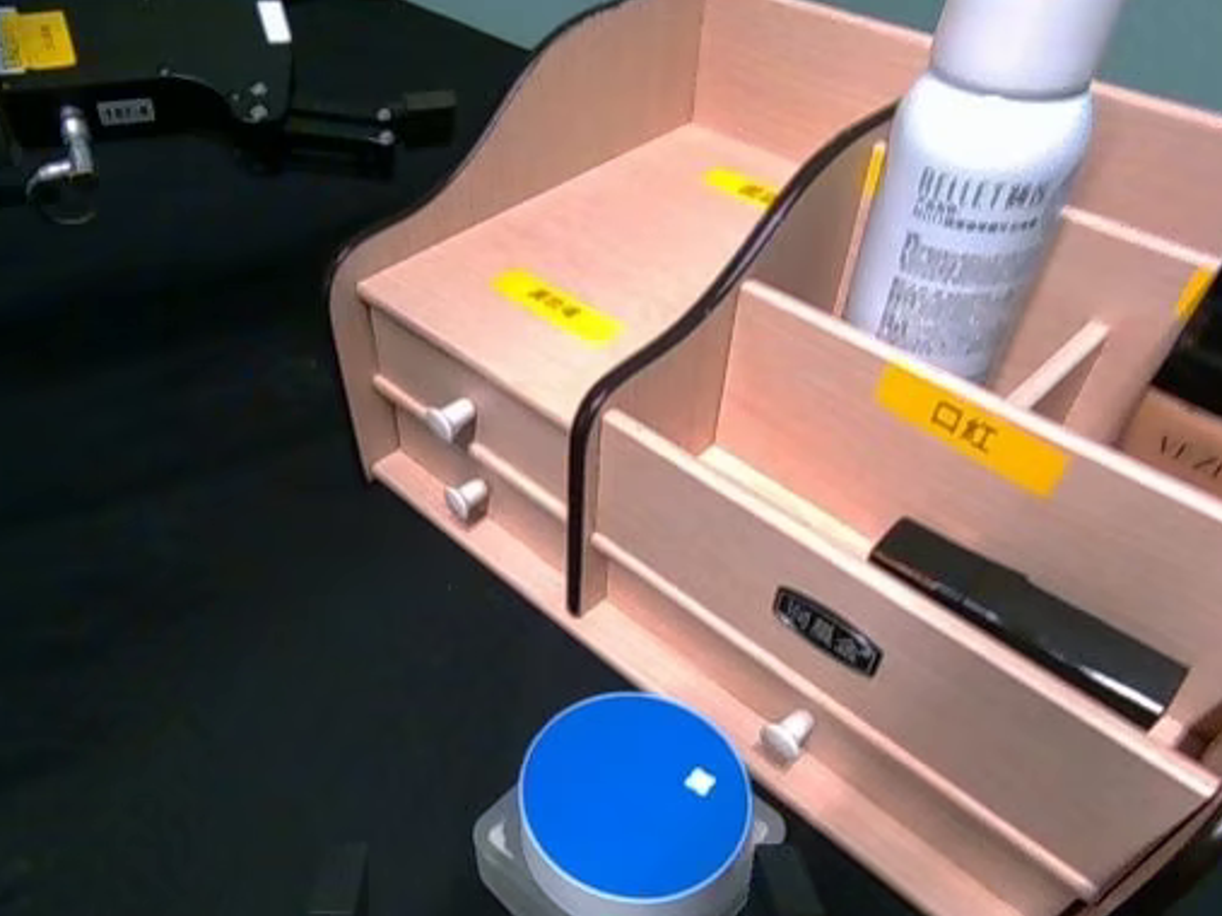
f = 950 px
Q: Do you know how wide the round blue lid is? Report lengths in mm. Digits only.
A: 53
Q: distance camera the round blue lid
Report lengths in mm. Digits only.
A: 221
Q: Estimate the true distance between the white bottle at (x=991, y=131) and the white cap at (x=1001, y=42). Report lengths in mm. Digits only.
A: 18
